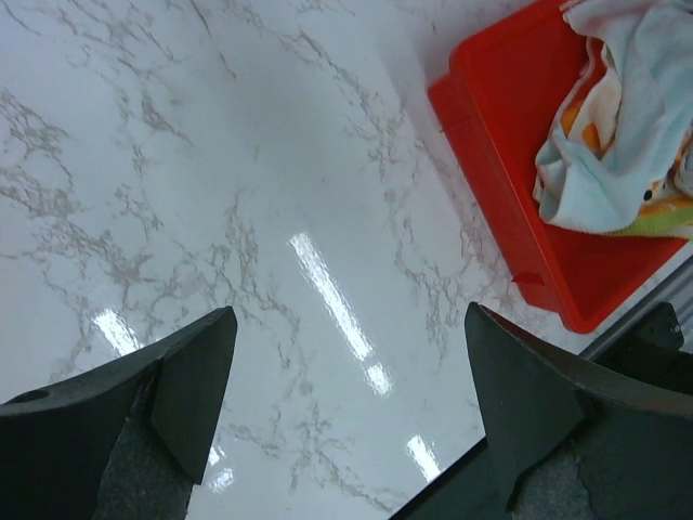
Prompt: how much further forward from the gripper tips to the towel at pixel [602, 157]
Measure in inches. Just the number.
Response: 11.5

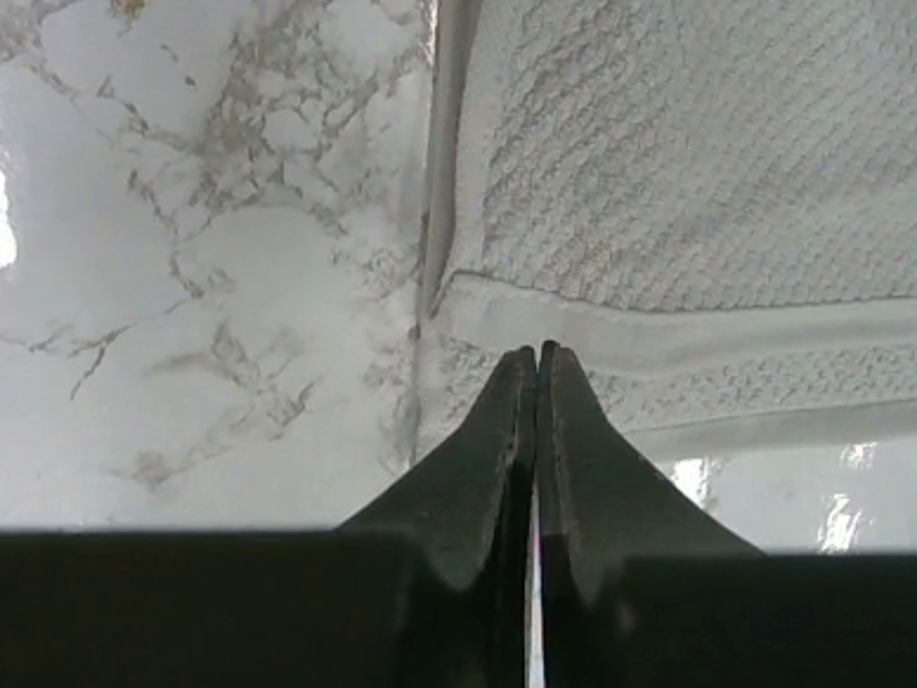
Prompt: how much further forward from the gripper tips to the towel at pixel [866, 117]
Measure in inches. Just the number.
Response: 2.9

